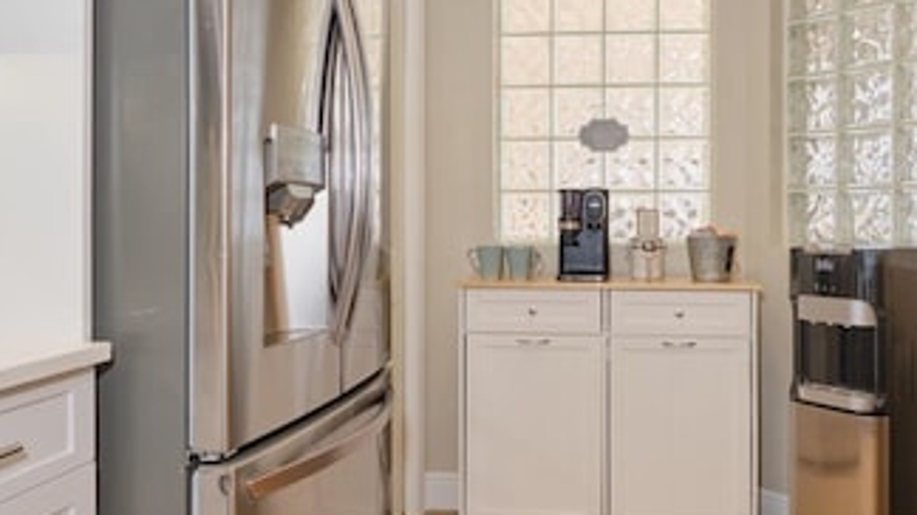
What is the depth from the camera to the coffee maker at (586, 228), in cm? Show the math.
Edge pixels: (583, 188), (583, 280)
True span parallel to the image plane ≈ 33.8 cm
Apparent span = 280 - 188 = 92 px
Focal length ≈ 840 px
Depth = focal length · true span / apparent span = 840 · 33.8 / 92 = 308.6 cm
